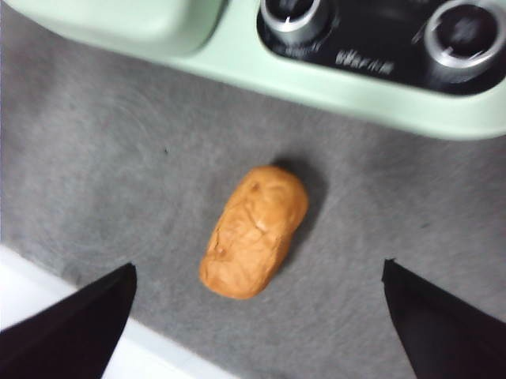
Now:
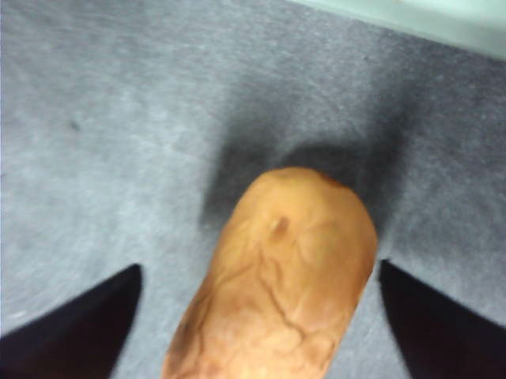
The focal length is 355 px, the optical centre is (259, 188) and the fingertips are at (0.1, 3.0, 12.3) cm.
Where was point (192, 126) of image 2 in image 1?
[224, 151]
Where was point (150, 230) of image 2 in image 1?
[199, 206]
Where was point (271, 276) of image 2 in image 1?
[249, 206]
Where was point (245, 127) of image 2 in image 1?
[250, 151]
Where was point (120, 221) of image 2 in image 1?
[184, 201]
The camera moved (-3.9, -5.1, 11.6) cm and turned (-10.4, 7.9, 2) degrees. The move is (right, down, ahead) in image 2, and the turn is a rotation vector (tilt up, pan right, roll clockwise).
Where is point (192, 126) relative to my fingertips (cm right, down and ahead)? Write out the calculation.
Same point in image 1: (224, 151)
Lens distortion: small
Corrected for the turn = (224, 151) rotated by (10.4, -7.9, -2) degrees = (169, 84)
Parallax in y = 84 - 126 = -42 px
Pixels from centre = 84 - 188 = -104 px
Depth = (focal length * move down - pixels from centre * move ahead) / parallax = (355 * (-5.1) - (-104) * 11.6) / (-42) = (-1810.5 - (-1206.4)) / (-42) = -604.1 / (-42) = 14.4 cm
Right of the camera = (x - centre x) * depth / focal length = (192 - 259) * 14.4 / 355 = -2.7 cm
Down from the camera = (y - centre y) * depth / focal length = (126 - 188) * 14.4 / 355 = -2.5 cm
From the fingertips = (right, down, depth) - fingertips = (-2.7, -2.5, 14.4) - (0.1, 3.0, 12.3) = (-2.8, -5.5, 2.1) cm
Would the fingertips close on that exact spot? no
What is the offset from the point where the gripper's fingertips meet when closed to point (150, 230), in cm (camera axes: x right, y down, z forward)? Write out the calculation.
Same point in image 1: (199, 206)
Lens distortion: small
Corrected for the turn = (199, 206) rotated by (10.4, -7.9, -2) degrees = (146, 144)
Parallax in y = 144 - 230 = -86 px
Pixels from centre = 144 - 188 = -44 px
Depth = (focal length * move down - pixels from centre * move ahead) / parallax = (355 * (-5.1) - (-44) * 11.6) / (-86) = (-1810.5 - (-510.4)) / (-86) = -1300.1 / (-86) = 15.1 cm
Right of the camera = (x - centre x) * depth / focal length = (150 - 259) * 15.1 / 355 = -4.6 cm
Down from the camera = (y - centre y) * depth / focal length = (230 - 188) * 15.1 / 355 = 1.8 cm
From the fingertips = (right, down, depth) - fingertips = (-4.6, 1.8, 15.1) - (0.1, 3.0, 12.3) = (-4.7, -1.2, 2.8) cm
Would the fingertips close on that exact spot? no
